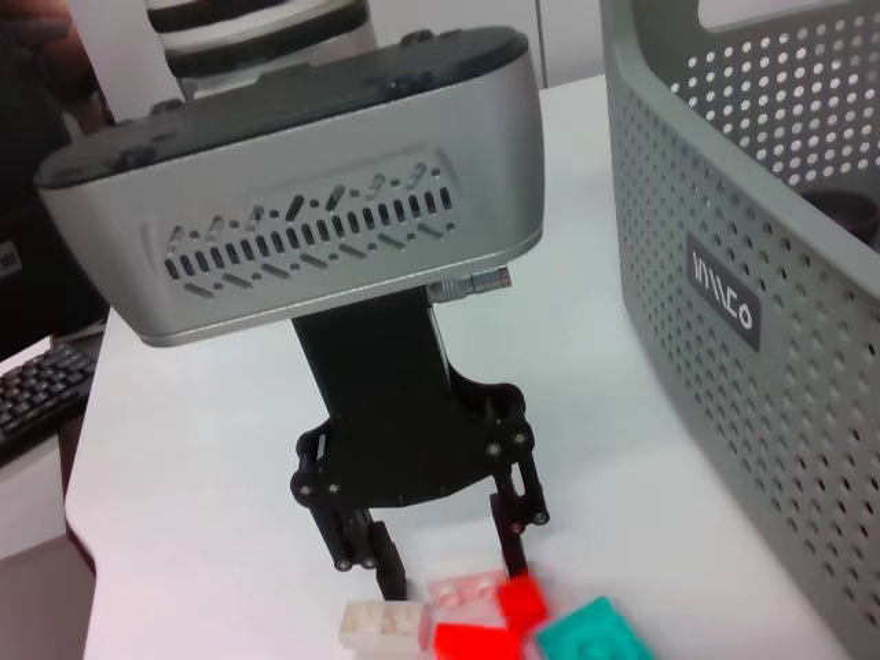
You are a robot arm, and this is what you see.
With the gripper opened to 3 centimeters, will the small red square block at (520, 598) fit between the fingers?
Yes
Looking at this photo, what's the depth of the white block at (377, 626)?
31.1 centimeters
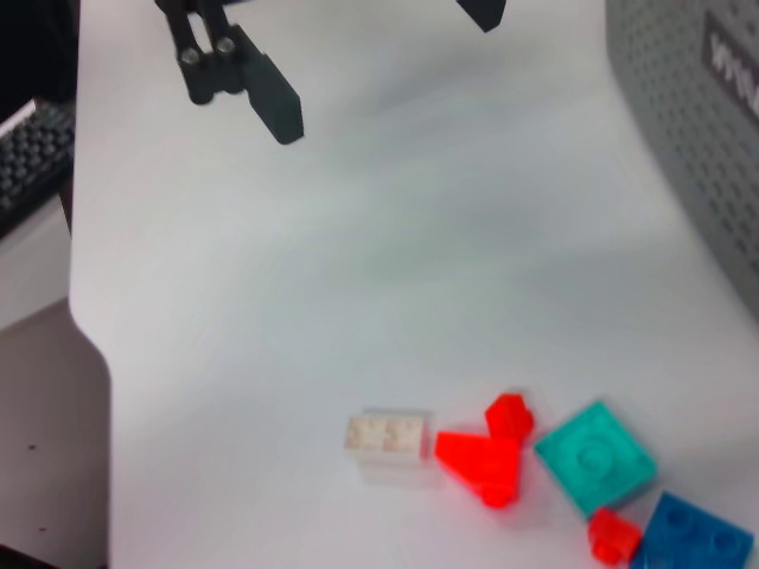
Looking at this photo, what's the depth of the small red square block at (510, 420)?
27.9 centimeters
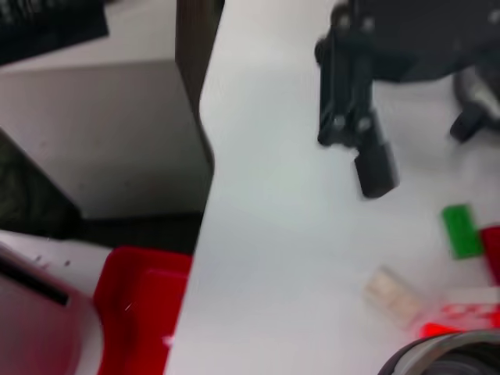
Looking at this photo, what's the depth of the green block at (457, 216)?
30.2 centimeters
